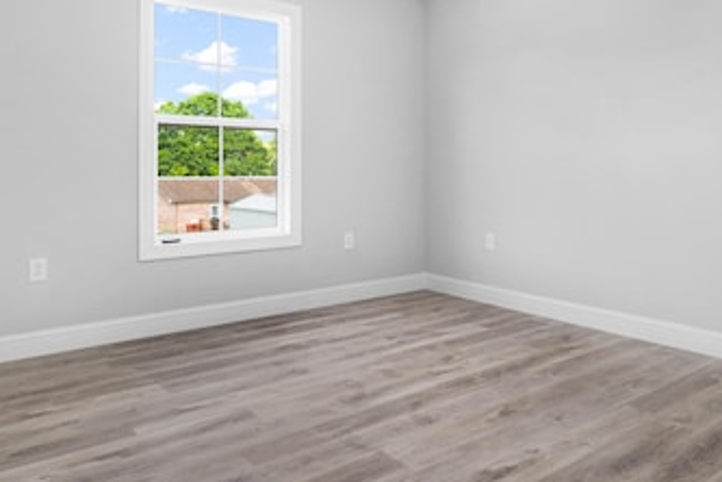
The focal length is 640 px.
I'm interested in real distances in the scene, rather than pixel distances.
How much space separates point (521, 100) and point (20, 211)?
3209 mm

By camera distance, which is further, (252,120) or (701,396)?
(252,120)

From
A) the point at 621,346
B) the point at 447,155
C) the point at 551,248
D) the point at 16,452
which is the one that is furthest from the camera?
the point at 447,155

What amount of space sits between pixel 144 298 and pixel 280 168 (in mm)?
1278

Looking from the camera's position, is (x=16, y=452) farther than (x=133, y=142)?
No

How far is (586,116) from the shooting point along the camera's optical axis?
4.03 meters

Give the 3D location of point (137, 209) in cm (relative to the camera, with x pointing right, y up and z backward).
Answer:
(-134, 22, -423)

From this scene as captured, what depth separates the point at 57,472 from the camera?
253 cm

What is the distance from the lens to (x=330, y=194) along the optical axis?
5.03 m

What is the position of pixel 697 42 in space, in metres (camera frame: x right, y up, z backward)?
(1.94, 1.14, -3.32)

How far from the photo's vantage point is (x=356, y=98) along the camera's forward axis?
16.7ft

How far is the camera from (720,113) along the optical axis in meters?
3.25

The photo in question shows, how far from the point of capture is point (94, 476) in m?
2.48

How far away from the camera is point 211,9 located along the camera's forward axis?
444 cm

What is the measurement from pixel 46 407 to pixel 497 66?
3.49 metres

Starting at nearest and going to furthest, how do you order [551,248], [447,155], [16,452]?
[16,452] → [551,248] → [447,155]

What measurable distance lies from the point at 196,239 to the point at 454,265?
2.02 m

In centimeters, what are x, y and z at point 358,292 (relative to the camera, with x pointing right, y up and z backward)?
(1, -38, -520)

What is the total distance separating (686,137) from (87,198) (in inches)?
139

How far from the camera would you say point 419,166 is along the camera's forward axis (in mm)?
5471

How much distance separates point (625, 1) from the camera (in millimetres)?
3690

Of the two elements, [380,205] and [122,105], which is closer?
[122,105]

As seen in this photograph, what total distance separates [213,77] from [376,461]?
3.05 m
